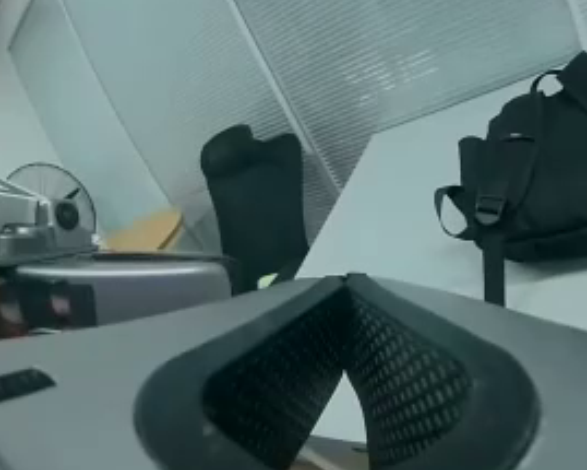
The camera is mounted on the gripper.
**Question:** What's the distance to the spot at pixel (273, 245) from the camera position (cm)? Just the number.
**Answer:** 123.4

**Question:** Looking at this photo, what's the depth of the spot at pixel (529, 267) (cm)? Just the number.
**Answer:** 38.9

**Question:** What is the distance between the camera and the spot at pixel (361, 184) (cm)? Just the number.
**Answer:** 86.7

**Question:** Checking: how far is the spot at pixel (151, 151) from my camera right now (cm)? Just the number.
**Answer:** 176.4

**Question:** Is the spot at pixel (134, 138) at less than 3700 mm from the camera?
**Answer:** Yes

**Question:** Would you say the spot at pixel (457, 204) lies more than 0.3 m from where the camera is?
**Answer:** Yes

